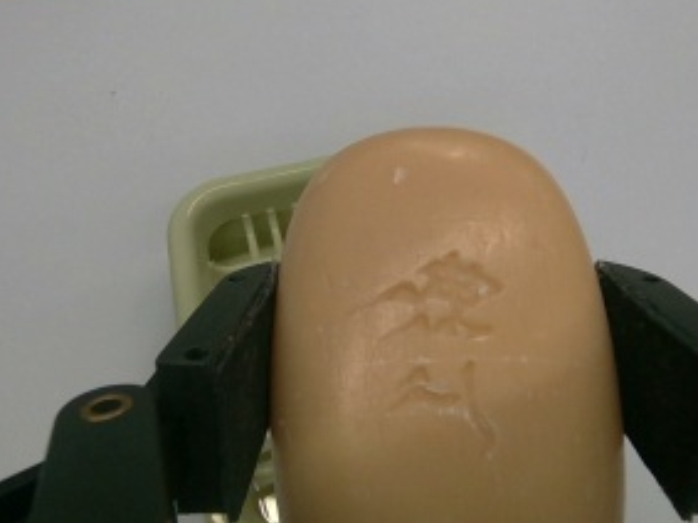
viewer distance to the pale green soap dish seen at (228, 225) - 7.4 in
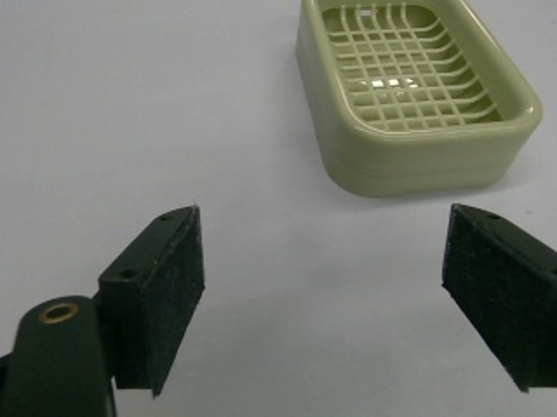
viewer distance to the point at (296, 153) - 6.9 in
